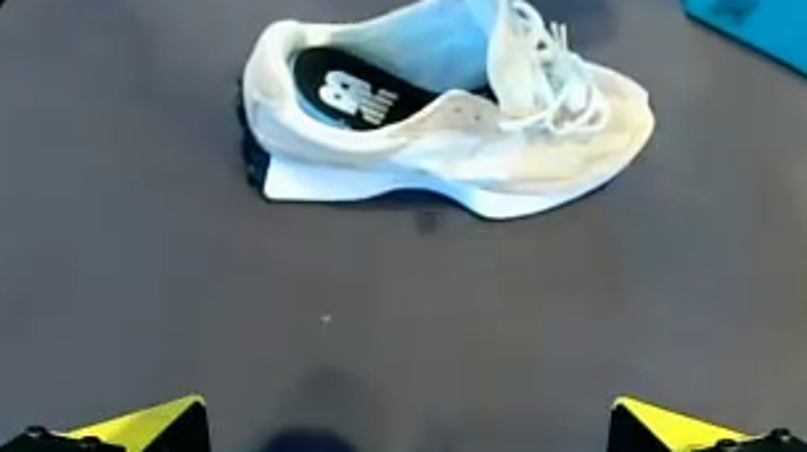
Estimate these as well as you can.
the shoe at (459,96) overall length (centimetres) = 24.8
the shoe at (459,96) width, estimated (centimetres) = 14.1
